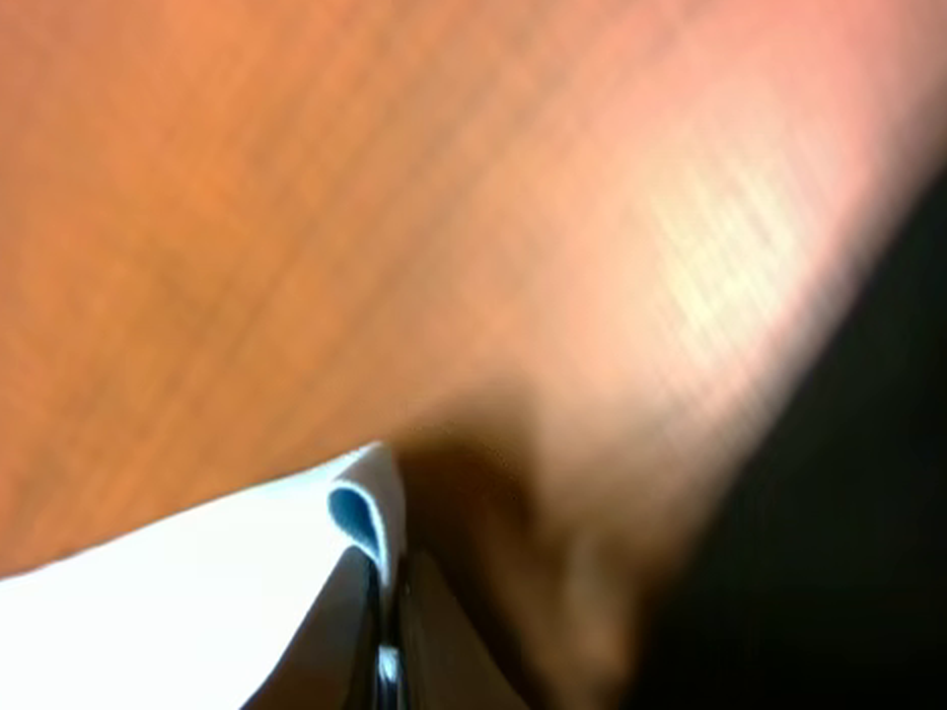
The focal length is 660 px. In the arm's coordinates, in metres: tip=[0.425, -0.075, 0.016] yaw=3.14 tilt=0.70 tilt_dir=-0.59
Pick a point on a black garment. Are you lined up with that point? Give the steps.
Black garment: pixel (858, 595)
Where the gripper would land if it went straight down: (468, 532)
Error right in the picture ≈ 0.056 m
Error up in the picture ≈ 0.004 m
Picture right, in the arm's axes = (cos(yaw), sin(yaw)) = (cos(3.14), sin(3.14)) = (-1.000, 0.002)
Picture up, in the arm's axes = (-sin(yaw), cos(yaw)) = (-0.002, -1.000)
Move = error right × picture right + error up × picture up = 0.056 × (-1.000, 0.002) + 0.004 × (-0.002, -1.000) = (-0.056, -0.004) m
New position = tip + move = (0.425, -0.075) + (-0.056, -0.004) = (0.369, -0.079) m
Distance to move = √((-0.056)² + (-0.004)²) = 0.056 m
Lined up (within 0.02 m)? 0.056 ≥ 0.02, so no
